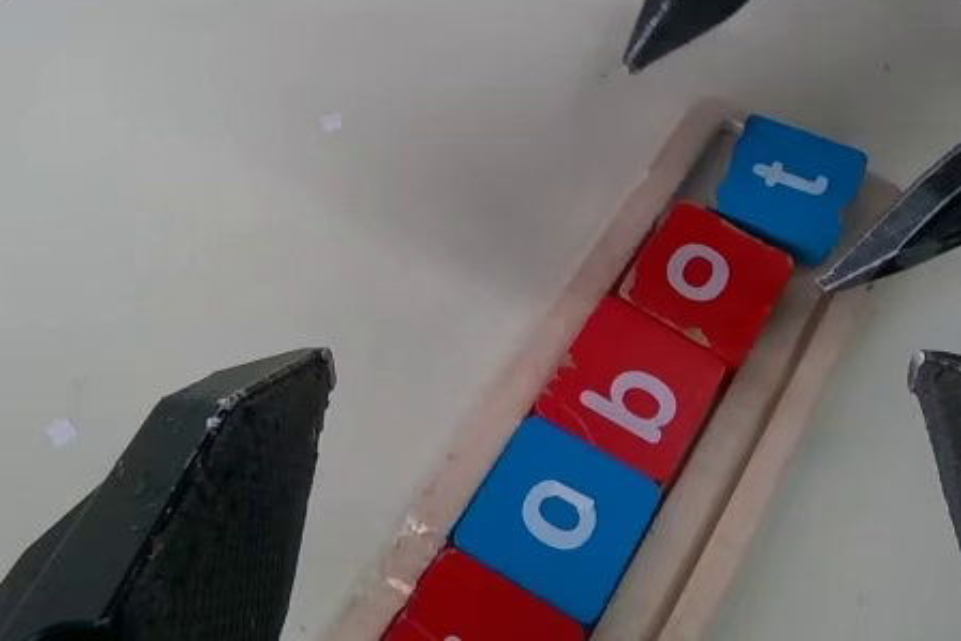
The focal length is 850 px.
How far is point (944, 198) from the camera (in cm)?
16.2
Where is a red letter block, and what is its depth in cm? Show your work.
Position in the image: (706, 277)
Endpoints: (644, 244), (768, 316)
Size in the image = √((768 − 644)² + (316 − 244)²) = 143 px
True size ≈ 3.1 cm
Depth = focal length × true size / size in the image = 850 × 3.1 / 143 = 18.4 cm
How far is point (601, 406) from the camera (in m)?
0.170
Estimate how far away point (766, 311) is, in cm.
18.3
